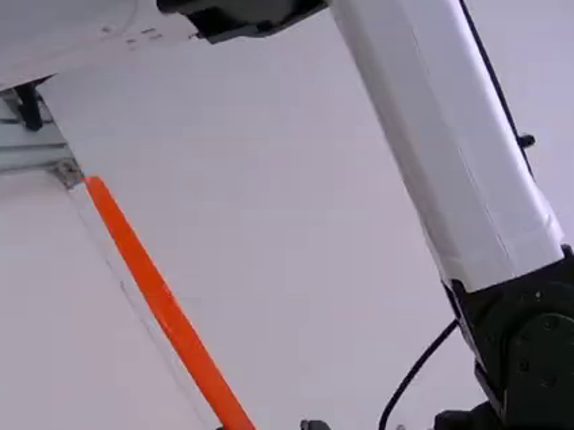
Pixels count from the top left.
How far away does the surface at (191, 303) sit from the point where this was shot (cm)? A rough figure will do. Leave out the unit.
85
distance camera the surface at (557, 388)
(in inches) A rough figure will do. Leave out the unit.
9
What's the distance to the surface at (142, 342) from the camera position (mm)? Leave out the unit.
831
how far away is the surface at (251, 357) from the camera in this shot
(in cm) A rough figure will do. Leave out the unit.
86
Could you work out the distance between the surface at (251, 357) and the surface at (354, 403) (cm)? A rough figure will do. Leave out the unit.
19
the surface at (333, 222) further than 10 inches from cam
yes
